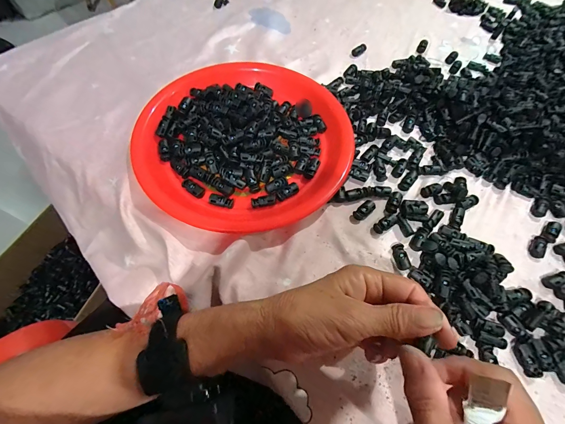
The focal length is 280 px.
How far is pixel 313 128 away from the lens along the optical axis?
0.36 meters

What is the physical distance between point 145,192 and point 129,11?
38.2 centimetres

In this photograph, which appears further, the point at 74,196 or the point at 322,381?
the point at 74,196

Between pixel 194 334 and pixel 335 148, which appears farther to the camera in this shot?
pixel 335 148

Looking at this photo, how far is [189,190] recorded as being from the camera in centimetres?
31.4

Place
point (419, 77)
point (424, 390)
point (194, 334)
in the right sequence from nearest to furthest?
point (424, 390) < point (194, 334) < point (419, 77)

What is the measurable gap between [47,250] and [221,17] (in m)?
0.65

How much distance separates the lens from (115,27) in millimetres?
447

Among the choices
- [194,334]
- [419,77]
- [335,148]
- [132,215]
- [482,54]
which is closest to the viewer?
[194,334]

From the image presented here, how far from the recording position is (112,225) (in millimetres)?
321

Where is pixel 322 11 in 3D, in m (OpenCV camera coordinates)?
(0.075, -0.372, 0.513)

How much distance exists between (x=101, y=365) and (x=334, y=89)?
41.5cm

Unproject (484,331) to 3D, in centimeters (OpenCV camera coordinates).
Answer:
(19.1, 11.2, 26.1)

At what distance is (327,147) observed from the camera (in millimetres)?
350

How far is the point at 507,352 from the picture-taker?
10.24 inches

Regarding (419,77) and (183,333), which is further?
(419,77)

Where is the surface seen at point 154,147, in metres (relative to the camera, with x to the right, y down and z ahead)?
(-0.154, -0.077, 0.331)

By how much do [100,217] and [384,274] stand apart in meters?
0.32

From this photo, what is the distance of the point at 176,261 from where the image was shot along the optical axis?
0.927 feet

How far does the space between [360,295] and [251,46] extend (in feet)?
1.40

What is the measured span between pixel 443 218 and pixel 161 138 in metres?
0.35

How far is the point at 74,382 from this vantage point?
0.19 metres

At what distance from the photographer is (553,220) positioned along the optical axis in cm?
32.6
